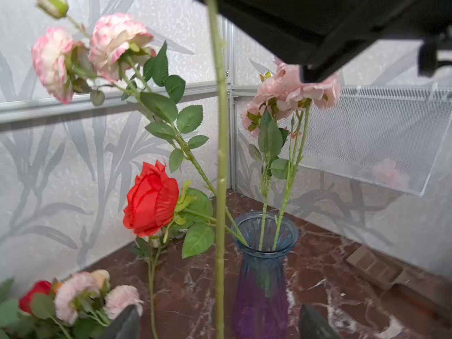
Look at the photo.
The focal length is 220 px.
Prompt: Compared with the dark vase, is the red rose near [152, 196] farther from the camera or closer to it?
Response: Closer.

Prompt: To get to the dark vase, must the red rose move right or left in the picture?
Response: Right.

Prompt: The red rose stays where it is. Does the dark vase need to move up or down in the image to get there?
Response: Up.

